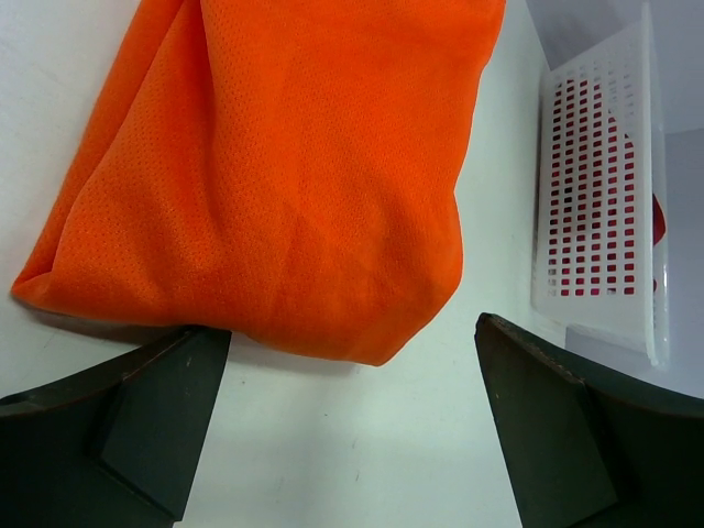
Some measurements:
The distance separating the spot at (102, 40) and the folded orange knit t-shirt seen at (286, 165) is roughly 6.6 cm.
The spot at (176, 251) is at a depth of 10.2 cm.
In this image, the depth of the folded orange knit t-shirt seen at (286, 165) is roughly 12.1 cm.
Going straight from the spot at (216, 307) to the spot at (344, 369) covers 10.7 cm.
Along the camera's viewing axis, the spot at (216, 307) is 11.2 cm out.
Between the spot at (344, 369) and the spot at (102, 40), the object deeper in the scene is the spot at (344, 369).
